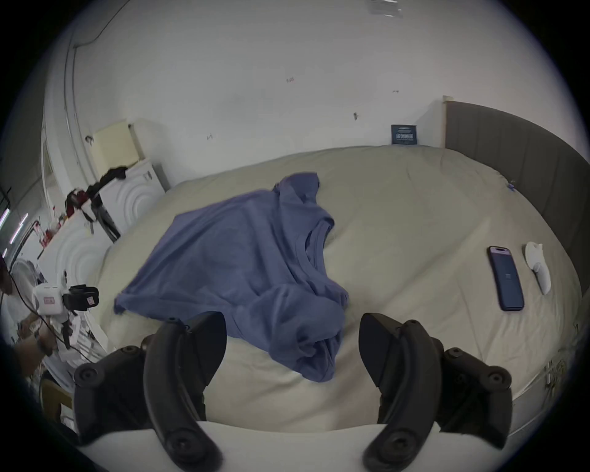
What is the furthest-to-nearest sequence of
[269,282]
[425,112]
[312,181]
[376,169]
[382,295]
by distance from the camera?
[425,112], [376,169], [312,181], [269,282], [382,295]

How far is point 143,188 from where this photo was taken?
39.51 inches

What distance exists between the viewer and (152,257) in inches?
17.32

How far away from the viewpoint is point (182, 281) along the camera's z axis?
0.34 meters

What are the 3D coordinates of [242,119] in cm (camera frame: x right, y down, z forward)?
(-34.2, -75.2, 93.6)

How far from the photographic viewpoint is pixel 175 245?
1.481 feet

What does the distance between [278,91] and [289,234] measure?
0.96 metres

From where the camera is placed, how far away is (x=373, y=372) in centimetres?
6.5

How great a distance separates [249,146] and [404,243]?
110.5cm

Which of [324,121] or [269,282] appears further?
[324,121]

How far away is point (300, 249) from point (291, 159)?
2.337ft

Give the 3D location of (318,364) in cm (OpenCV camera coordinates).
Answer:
(2.8, 15.3, 17.1)

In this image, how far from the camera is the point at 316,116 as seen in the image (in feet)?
2.90

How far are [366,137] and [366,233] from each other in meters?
0.88

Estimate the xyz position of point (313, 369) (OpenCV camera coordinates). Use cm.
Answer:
(2.2, 15.8, 16.8)

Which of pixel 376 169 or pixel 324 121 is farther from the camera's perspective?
pixel 324 121

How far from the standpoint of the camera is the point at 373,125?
0.85 metres

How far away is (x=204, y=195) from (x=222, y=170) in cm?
53.5

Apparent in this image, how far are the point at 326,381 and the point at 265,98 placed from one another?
1238 millimetres

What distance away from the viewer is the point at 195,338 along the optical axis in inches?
2.18

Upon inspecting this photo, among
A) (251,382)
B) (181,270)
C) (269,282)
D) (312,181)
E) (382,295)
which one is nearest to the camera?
(251,382)

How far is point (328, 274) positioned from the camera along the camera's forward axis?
29.3 centimetres
